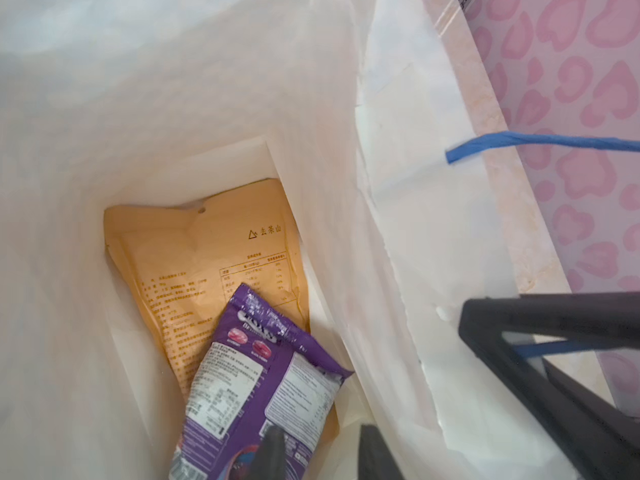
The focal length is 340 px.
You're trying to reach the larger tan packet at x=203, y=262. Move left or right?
Left.
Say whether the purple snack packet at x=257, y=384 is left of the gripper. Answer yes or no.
Yes.
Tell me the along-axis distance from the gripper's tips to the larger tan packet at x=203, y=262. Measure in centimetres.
22.4 centimetres.
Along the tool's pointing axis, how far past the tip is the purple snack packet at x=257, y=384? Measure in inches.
5.5 inches.
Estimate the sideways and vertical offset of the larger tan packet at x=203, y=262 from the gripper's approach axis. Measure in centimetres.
10.7 centimetres to the left / 6.7 centimetres down.
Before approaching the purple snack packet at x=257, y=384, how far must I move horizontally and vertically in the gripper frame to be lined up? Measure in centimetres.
4.8 centimetres to the left / 12.5 centimetres down.
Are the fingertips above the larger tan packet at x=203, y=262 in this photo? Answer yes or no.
No.
